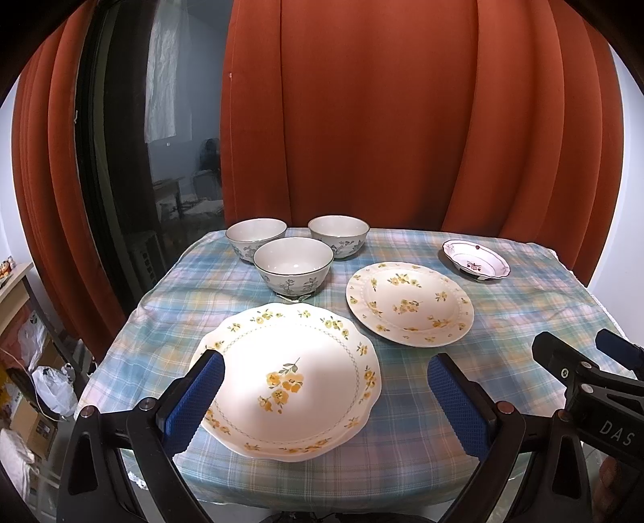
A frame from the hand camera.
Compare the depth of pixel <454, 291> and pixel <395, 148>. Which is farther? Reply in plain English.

The farther one is pixel <395, 148>.

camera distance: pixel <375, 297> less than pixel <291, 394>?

No.

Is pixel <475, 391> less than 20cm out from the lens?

Yes.

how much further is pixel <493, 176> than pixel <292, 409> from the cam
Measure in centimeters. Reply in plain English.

My estimate is 29.7cm.

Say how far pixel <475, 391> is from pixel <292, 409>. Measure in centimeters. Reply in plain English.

It comes to 21.0cm.

